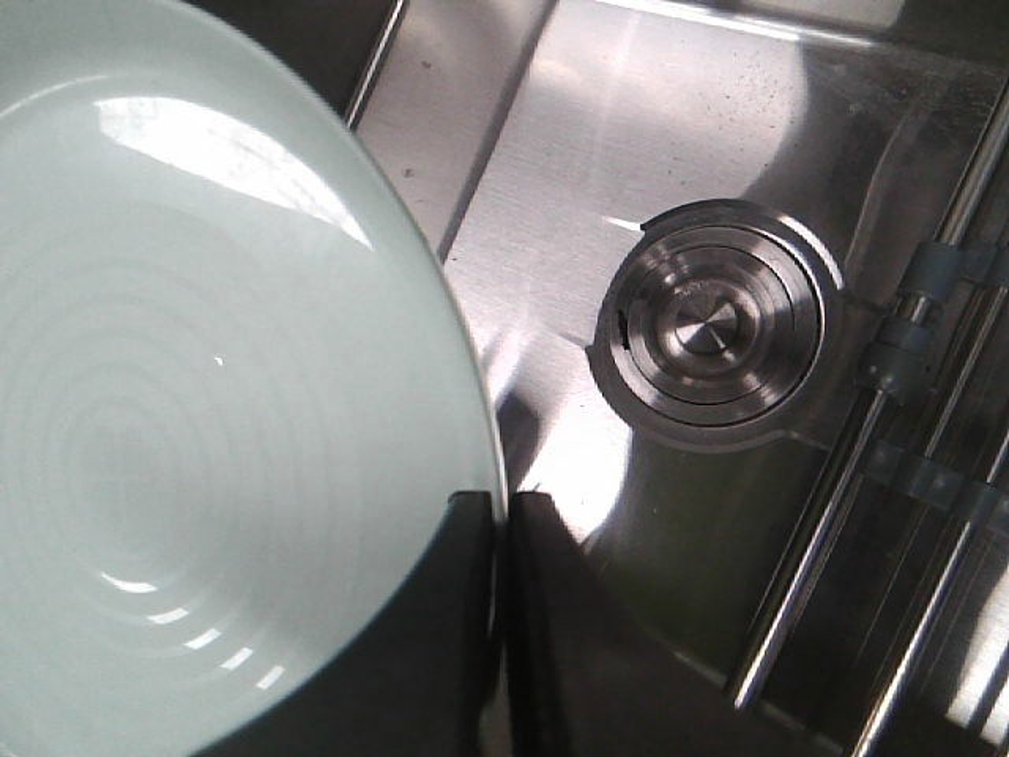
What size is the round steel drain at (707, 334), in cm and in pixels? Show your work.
Physical size ≈ 12.8 cm
Edge pixels: (662, 437), (762, 210)
Size in pixels = √((762 - 662)² + (437 - 210)²) = 248 px
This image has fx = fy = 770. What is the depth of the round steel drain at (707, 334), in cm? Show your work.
Distance from the camera = focal length · physical size / size in pixels = 770 · 12.8 / 248 = 39.7 cm
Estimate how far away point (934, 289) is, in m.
0.202
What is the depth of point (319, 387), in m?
0.153
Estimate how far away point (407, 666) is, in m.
0.071
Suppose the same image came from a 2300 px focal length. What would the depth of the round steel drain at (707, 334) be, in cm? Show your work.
Distance from the camera = focal length · physical size / size in pixels = 2300 · 12.8 / 248 = 118.7 cm
